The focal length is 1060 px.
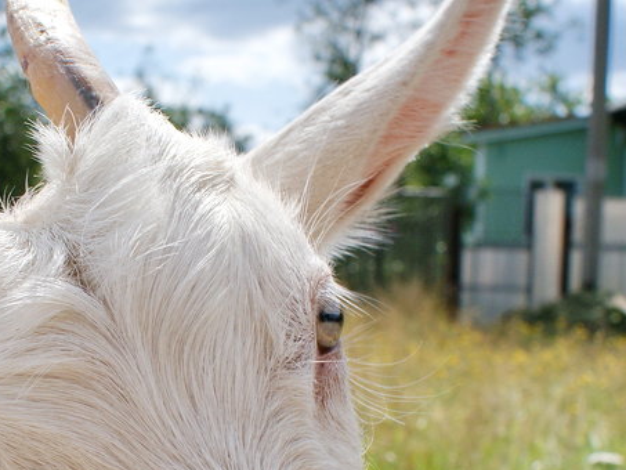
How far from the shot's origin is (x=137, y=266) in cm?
149

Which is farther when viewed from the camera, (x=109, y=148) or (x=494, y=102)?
(x=494, y=102)

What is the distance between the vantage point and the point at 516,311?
1397 cm

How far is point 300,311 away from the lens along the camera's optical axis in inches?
63.0

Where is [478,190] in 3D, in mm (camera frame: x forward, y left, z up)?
(18377, -2664, 699)

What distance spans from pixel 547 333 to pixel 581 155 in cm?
1651

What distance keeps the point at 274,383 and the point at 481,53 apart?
3.10ft

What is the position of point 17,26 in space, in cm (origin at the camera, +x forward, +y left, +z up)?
(211, 59, 42)

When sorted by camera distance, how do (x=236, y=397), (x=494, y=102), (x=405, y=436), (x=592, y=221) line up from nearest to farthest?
(x=236, y=397)
(x=405, y=436)
(x=592, y=221)
(x=494, y=102)

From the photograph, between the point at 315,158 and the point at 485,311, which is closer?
the point at 315,158

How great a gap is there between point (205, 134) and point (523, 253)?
573 inches

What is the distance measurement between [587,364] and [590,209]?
603 cm

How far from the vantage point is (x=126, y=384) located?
1410 mm

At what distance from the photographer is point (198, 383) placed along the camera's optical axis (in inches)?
56.6

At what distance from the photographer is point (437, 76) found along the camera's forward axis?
2.13 metres

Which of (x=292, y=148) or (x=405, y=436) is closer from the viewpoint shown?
(x=292, y=148)

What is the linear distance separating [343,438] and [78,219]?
20.6 inches

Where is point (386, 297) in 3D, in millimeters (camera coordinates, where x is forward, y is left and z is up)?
(13121, -861, -773)

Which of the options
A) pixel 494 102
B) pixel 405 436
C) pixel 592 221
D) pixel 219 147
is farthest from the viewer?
pixel 494 102

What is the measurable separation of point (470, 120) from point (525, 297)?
13.8 m

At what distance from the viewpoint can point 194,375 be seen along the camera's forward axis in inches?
56.8

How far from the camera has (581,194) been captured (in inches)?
693

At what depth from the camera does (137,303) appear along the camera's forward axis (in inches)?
57.6
